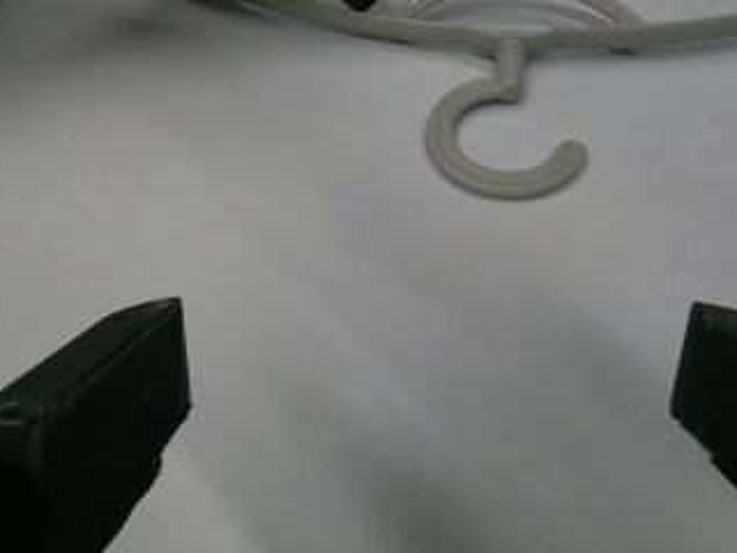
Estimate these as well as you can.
the hook seen at (505, 185) observed depth - 19 centimeters
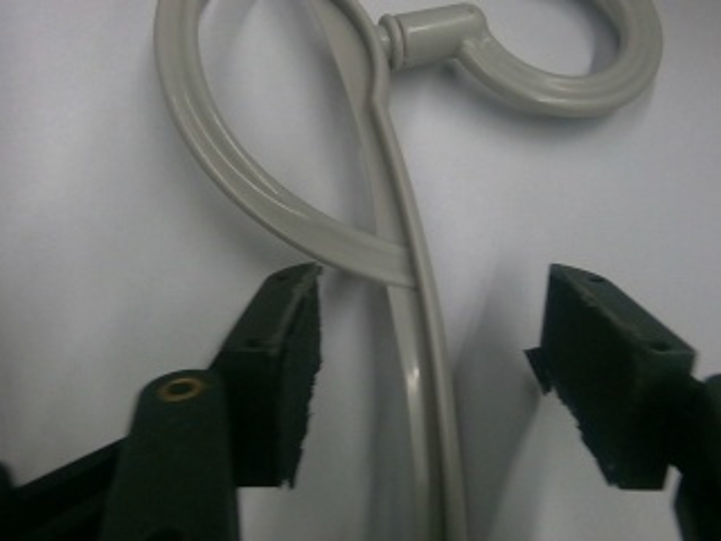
the hook seen at (544, 77) observed depth - 13 centimeters
